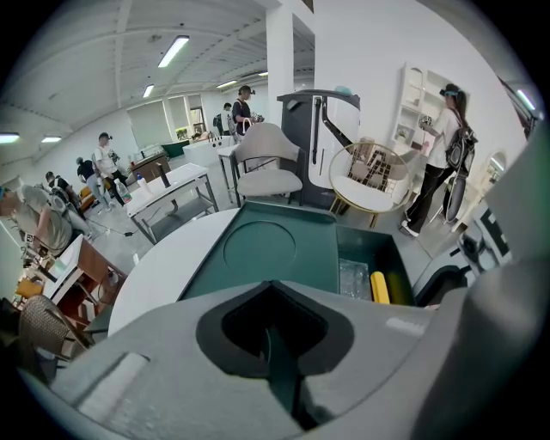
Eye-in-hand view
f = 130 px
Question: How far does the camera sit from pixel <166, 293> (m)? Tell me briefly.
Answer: Measured from the camera, pixel <166, 293> is 0.164 m away.

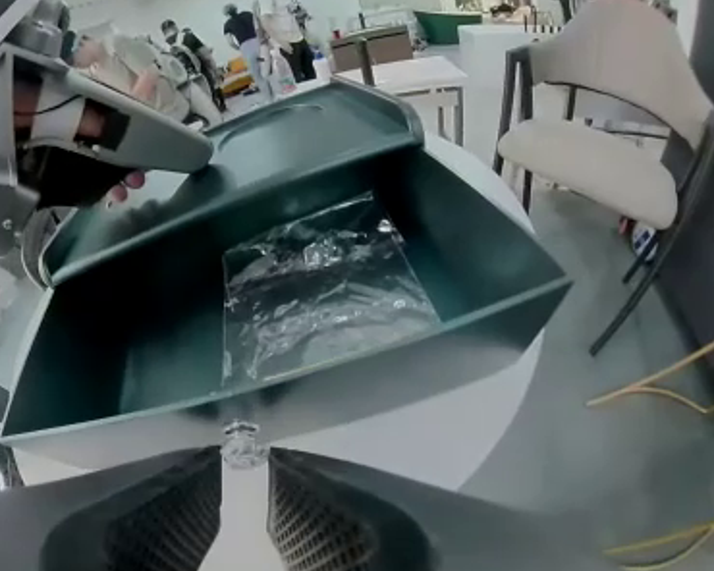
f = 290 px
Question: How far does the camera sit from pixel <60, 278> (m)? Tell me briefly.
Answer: Measured from the camera, pixel <60, 278> is 0.120 m away.

